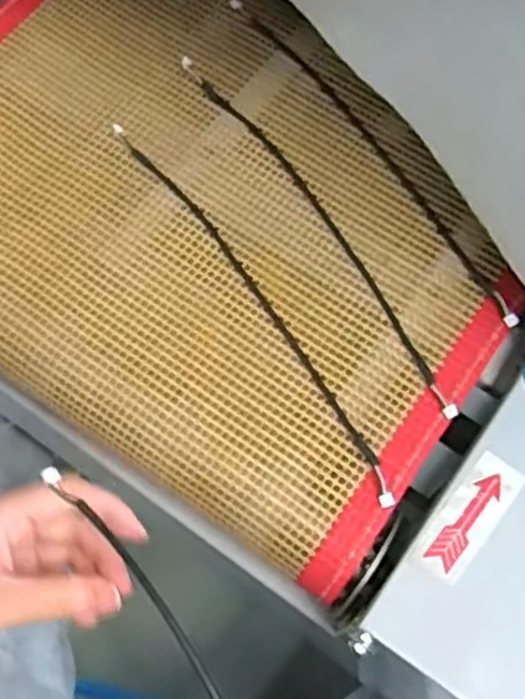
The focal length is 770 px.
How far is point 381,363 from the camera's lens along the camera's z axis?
0.44 metres

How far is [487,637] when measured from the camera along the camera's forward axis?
36.7 cm

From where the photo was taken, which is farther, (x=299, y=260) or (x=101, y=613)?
(x=299, y=260)

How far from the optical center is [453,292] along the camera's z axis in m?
0.46

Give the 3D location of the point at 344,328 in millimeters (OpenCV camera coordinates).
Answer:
(46, -11, 446)

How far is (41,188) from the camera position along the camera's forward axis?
47.6 cm

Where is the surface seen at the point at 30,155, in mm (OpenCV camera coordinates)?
(-144, -119, 479)

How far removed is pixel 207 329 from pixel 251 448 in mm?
75

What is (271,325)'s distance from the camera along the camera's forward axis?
1.462 ft

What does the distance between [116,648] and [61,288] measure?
0.59m

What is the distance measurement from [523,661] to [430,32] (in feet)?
1.00

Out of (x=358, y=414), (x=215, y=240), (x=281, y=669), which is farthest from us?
(x=281, y=669)

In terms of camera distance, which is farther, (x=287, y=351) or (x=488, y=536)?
(x=287, y=351)

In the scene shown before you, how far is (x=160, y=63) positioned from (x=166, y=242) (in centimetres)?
12.6

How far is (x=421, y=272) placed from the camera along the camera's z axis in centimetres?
46.3

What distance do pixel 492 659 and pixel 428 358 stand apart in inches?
6.35

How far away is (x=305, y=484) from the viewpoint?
1.331 feet

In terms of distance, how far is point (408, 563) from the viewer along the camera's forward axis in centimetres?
38.0

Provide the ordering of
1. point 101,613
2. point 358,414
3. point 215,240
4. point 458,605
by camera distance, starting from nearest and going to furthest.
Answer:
point 101,613
point 458,605
point 358,414
point 215,240

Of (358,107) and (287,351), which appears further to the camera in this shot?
(358,107)

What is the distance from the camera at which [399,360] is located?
0.44m

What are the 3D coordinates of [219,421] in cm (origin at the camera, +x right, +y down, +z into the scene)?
(-2.4, 3.9, 41.8)

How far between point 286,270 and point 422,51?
0.13 meters
